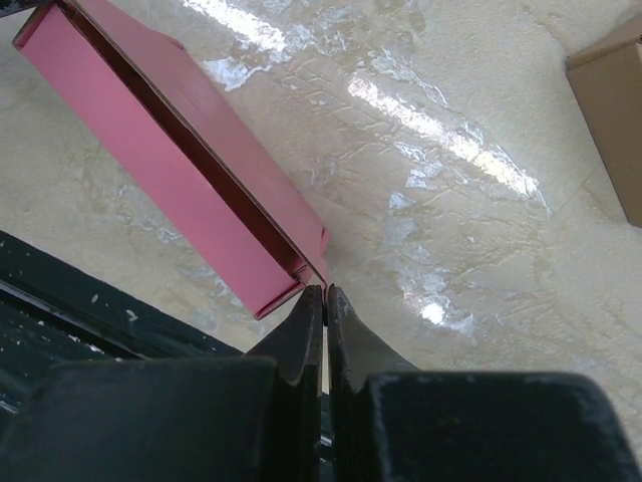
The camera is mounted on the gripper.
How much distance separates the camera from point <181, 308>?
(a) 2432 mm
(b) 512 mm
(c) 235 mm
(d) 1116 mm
c
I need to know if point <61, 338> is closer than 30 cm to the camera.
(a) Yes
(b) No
a
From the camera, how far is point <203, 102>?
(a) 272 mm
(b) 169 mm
b
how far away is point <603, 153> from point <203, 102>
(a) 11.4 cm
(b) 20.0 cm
b
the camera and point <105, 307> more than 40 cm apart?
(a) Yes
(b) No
b
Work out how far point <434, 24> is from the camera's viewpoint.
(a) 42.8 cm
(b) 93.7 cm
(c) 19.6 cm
c
